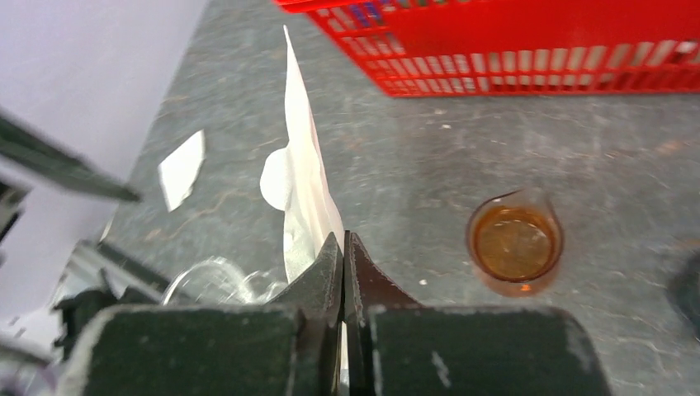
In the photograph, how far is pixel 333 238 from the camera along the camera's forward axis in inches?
5.28

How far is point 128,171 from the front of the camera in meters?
0.733

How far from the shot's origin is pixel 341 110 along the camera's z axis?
0.546 metres

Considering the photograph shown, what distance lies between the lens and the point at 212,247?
0.580 m

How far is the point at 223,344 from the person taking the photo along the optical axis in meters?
0.032

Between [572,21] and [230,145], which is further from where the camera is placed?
[230,145]

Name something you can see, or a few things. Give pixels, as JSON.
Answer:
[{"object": "dripper", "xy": [210, 280]}, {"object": "filter", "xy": [301, 189]}]

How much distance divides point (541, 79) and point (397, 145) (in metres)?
0.186

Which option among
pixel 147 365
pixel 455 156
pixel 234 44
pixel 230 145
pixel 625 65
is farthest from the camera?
pixel 234 44

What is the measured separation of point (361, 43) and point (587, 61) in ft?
0.726

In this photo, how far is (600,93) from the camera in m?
0.401

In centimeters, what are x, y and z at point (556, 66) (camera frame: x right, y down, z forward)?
(21.0, -13.3, 35.5)

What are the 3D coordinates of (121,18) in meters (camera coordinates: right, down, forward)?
(-0.452, -0.359, 0.701)

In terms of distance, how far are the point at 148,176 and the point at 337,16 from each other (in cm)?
54.3

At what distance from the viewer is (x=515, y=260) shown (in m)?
0.384

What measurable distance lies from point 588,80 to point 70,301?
67.8 cm

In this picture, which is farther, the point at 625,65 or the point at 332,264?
the point at 625,65

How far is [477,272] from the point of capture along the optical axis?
405mm
